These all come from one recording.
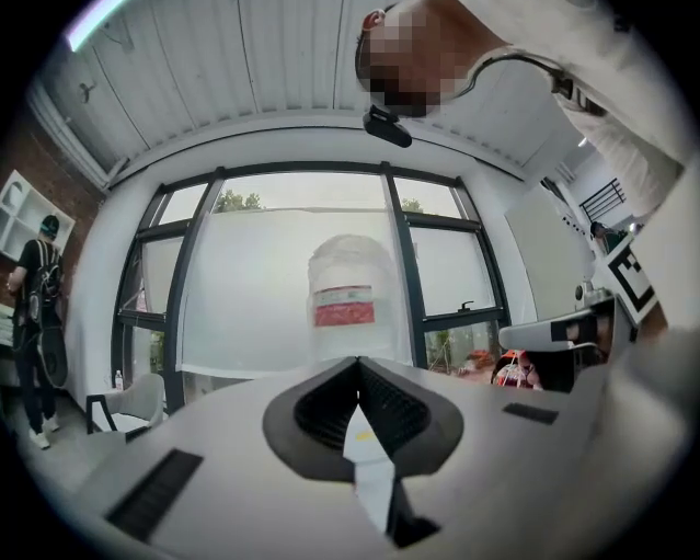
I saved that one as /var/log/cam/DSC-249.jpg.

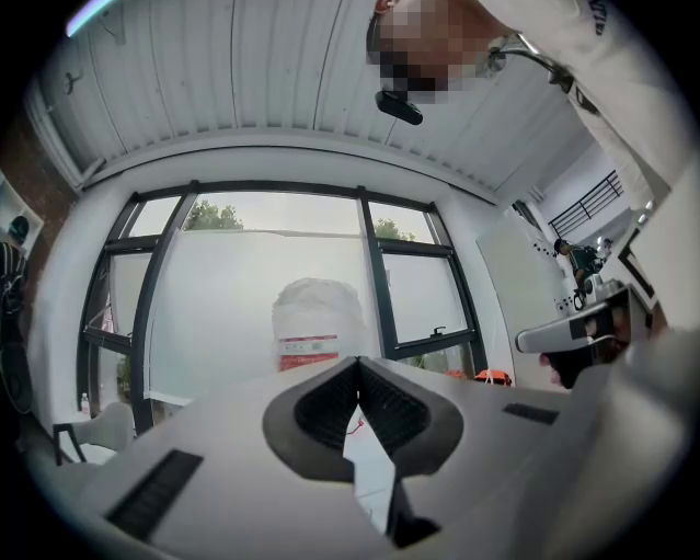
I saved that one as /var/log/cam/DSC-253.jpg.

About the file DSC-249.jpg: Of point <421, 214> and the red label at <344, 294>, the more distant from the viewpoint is point <421, 214>.
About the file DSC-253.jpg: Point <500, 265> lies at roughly 1071 mm from the camera.
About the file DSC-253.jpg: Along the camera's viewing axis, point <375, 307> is 1106 mm out.
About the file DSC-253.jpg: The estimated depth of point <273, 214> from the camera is 1253 mm.
